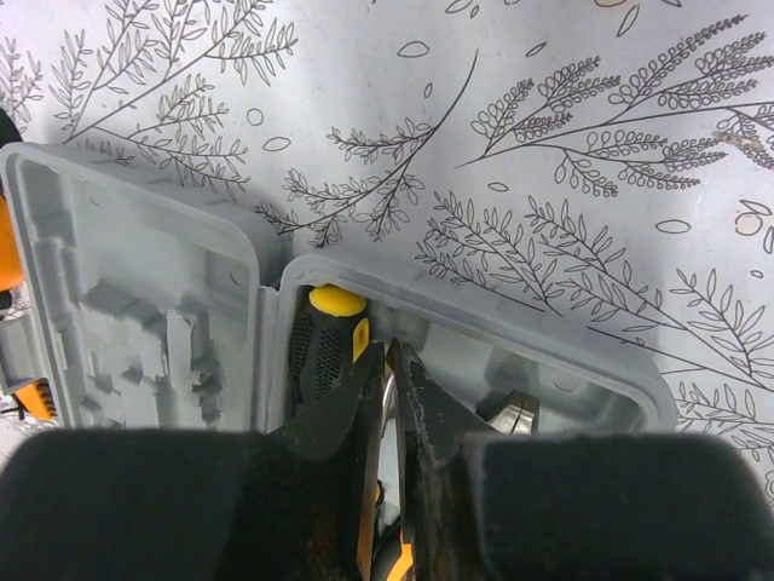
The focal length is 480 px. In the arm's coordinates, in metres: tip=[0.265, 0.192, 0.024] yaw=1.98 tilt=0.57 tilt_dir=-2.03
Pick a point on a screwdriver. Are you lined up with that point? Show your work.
Screwdriver: at (331, 332)
Going straight down, the gripper lands at: (404, 335)
Error right in the picture ≈ -0.016 m
Error up in the picture ≈ 0.008 m
Picture right, in the arm's axes = (cos(yaw), sin(yaw)) = (cos(1.98), sin(1.98)) = (-0.398, 0.917)
Picture up, in the arm's axes = (-sin(yaw), cos(yaw)) = (-0.917, -0.398)
Move = error right × picture right + error up × picture up = -0.016 × (-0.398, 0.917) + 0.008 × (-0.917, -0.398) = (-0.001, -0.018) m
Target = tip + move = (0.265, 0.192) + (-0.001, -0.018) = (0.264, 0.174) m
Length of the move = √((-0.001)² + (-0.018)²) = 0.018 m
Lined up (within 0.02 m)? 0.018 < 0.02, so yes
